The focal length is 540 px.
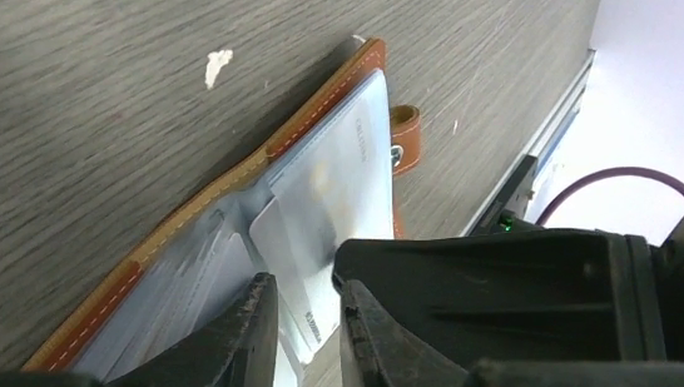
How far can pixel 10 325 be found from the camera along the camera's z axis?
0.099m

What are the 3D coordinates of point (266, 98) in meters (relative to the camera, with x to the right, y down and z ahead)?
(-0.020, -0.025, 0.144)

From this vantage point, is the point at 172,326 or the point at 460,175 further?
the point at 460,175

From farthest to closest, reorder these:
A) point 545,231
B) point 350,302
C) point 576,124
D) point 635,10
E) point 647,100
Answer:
point 576,124
point 647,100
point 635,10
point 545,231
point 350,302

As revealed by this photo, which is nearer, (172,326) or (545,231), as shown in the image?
(172,326)

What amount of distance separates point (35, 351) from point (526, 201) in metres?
0.438

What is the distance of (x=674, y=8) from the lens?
0.544 meters

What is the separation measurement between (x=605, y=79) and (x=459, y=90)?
42.4 cm

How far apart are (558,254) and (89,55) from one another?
0.130m

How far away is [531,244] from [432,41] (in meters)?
0.105

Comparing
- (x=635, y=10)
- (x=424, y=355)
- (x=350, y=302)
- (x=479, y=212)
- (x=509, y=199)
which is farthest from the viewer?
(x=635, y=10)

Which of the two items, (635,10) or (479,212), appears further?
(635,10)

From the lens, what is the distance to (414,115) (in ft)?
0.645

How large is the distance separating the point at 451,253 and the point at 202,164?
0.261 feet

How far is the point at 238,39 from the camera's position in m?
0.129

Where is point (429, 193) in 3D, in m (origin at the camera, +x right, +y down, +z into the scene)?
(0.045, 0.000, 0.287)

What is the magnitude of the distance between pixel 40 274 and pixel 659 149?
677mm

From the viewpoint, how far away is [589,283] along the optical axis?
0.498 feet

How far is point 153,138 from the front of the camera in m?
0.115

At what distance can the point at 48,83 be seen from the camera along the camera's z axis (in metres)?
0.091

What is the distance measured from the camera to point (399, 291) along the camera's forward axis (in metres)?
0.161

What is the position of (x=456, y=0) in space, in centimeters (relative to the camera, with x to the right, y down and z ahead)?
(4.8, -8.1, 23.5)

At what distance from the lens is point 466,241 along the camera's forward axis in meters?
0.164
